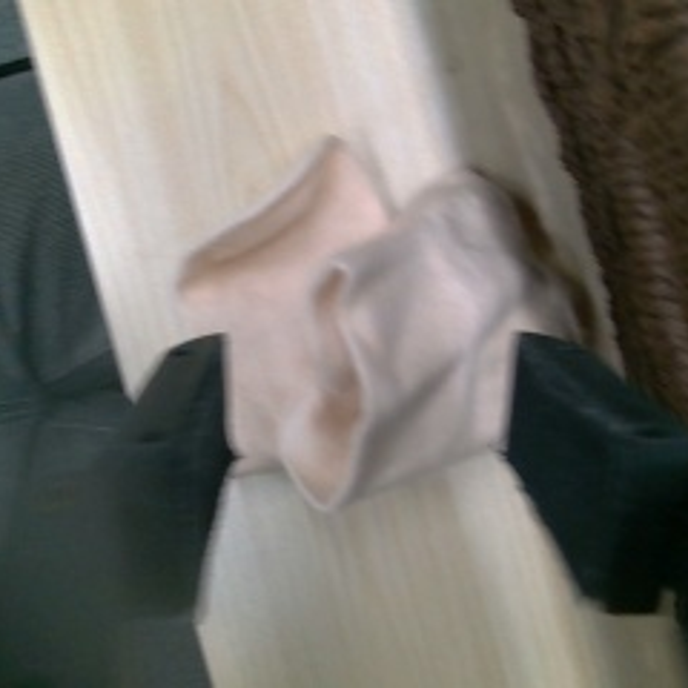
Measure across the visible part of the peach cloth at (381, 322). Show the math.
True span ≈ 11.0 cm
Opposite edges: (318, 152), (436, 466)
Span in pixels = √((436 − 318)² + (466 − 152)²) = 335 px
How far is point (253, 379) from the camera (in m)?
0.23
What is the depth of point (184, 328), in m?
0.24
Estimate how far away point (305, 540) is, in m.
0.23
